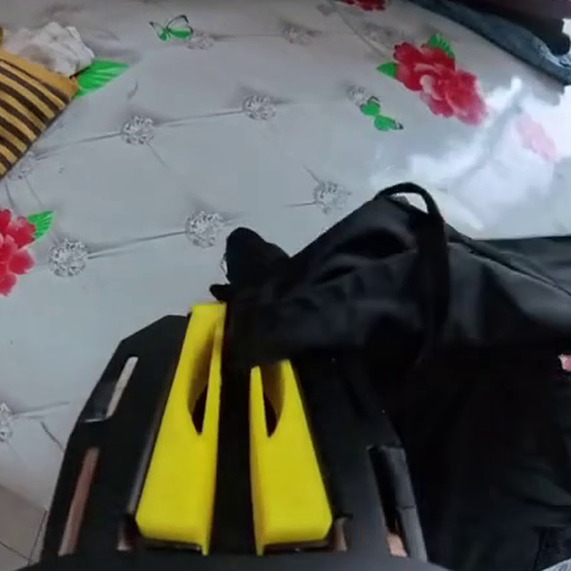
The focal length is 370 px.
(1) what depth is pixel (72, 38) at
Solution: 12.6 inches
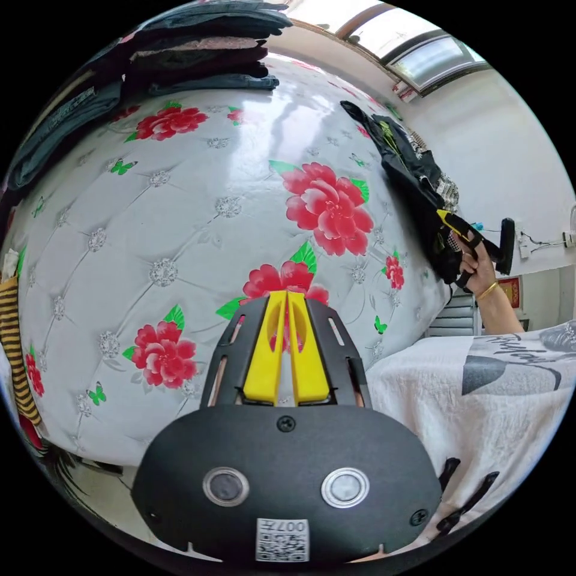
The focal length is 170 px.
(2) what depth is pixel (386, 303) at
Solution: 7.6 inches
